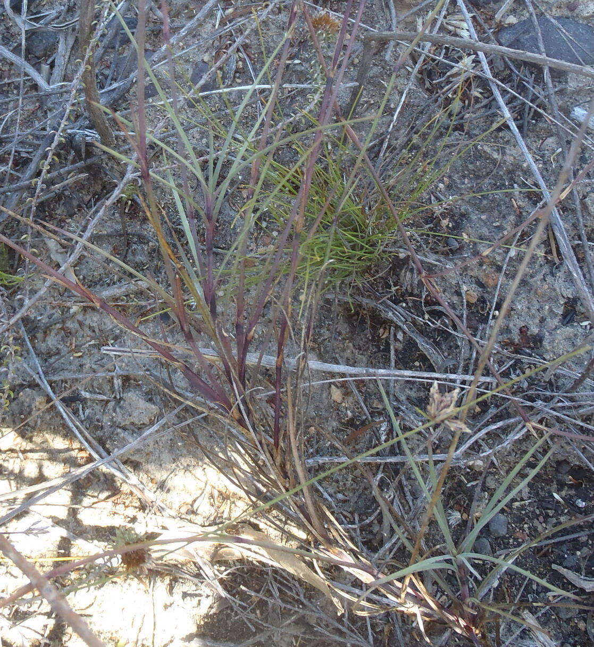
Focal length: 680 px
**Looking at the small rock at pixel [134, 410], how wide is it? Measure in inches.**
About 0.9 in.

**How wide do my fingers need to spread to hold the dried curled leaf at pixel [241, 551]? Measure in inches.**
About 0.6 in.

**Q: distance between the dried seed head at pixel [134, 555] and the dried curled leaf at pixel [241, 551]? Measure in inches.**
About 1.9 in.

**So how long's the dried curled leaf at pixel [241, 551]? Measure in inches.**
About 3.3 in.

**Along the viewing direction, how far away is the dried seed head at pixel [134, 555]? Measure in inches.**
About 11.9 in.

